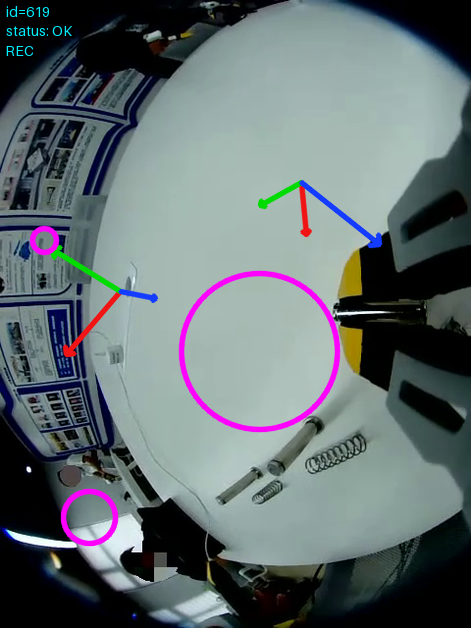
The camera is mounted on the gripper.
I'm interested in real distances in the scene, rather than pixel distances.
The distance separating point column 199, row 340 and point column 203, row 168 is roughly 8.2 in.
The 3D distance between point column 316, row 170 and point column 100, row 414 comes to 154.3 in.
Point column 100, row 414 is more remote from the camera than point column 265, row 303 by 93.8 in.
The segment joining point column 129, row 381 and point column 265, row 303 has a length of 16.4 in.
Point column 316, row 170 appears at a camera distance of 4.9 in.
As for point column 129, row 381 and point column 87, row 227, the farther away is point column 87, row 227.
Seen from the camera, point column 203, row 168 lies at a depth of 8.2 in.
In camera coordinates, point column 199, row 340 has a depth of 8.6 in.
